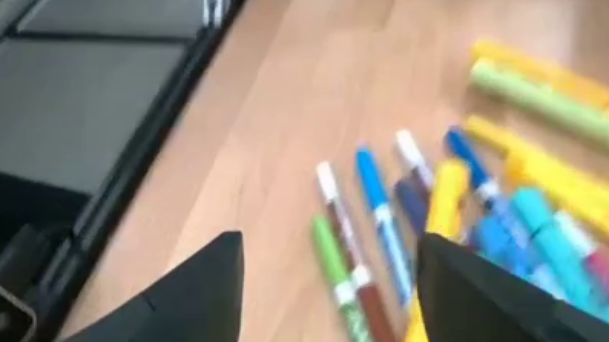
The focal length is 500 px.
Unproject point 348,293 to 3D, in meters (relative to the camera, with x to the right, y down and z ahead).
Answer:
(0.023, 0.064, 0.258)

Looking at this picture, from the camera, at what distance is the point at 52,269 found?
0.967 ft

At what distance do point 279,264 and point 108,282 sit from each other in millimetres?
108

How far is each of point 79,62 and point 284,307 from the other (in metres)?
0.34

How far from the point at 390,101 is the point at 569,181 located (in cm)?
13.8

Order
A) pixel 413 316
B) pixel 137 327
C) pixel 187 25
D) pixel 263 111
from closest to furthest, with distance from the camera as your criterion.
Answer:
pixel 137 327 < pixel 413 316 < pixel 263 111 < pixel 187 25

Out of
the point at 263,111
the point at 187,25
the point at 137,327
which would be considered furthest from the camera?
the point at 187,25

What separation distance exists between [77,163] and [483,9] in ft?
1.18

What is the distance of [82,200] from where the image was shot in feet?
1.13

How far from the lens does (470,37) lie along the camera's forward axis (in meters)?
0.41

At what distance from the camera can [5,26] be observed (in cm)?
54.1

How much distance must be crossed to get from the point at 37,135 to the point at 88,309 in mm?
195

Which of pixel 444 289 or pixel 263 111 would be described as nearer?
pixel 444 289

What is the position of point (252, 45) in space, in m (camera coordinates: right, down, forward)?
(-0.047, -0.112, 0.445)

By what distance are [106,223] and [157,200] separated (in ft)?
0.12

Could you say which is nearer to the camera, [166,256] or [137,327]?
[137,327]

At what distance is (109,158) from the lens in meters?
0.37

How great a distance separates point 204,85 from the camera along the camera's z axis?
0.41 metres

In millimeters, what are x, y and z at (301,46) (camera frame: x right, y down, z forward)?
(-3, -108, 435)

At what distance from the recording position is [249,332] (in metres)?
0.26

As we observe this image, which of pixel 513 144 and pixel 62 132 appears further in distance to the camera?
pixel 62 132

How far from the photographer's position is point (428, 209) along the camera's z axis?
0.931 feet

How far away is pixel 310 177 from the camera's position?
0.34 metres
